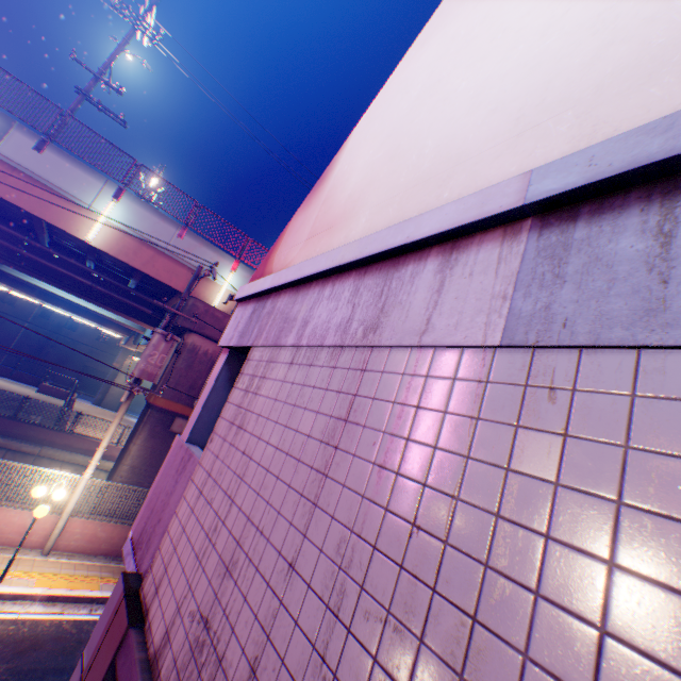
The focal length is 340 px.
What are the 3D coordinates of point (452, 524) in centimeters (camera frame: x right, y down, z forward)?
(36, 59, 110)

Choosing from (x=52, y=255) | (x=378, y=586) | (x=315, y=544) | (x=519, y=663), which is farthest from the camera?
(x=52, y=255)

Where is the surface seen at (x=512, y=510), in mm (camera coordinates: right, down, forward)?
(500, 494, 991)

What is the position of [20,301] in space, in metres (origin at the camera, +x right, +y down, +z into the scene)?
(-39.29, -4.77, 41.84)

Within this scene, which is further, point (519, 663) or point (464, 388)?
point (464, 388)

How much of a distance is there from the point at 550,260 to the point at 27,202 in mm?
16063

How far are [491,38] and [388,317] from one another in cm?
224

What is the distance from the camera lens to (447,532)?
1101mm

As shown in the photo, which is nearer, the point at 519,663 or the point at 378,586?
the point at 519,663

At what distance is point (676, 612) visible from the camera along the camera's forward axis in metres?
0.69

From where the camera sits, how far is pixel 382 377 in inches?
65.7

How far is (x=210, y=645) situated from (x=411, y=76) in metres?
4.60

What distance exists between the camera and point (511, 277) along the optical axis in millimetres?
1339

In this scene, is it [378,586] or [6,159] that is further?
[6,159]

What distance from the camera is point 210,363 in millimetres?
14336

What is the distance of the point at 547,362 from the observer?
1105 mm

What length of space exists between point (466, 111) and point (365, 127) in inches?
68.5

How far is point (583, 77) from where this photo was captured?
1.56 meters

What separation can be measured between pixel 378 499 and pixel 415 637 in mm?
430

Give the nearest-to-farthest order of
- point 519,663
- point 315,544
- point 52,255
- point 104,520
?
point 519,663 → point 315,544 → point 104,520 → point 52,255

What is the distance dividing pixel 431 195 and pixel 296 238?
6.41 feet

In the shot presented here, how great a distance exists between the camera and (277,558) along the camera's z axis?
5.42ft

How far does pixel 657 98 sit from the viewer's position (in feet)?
4.05
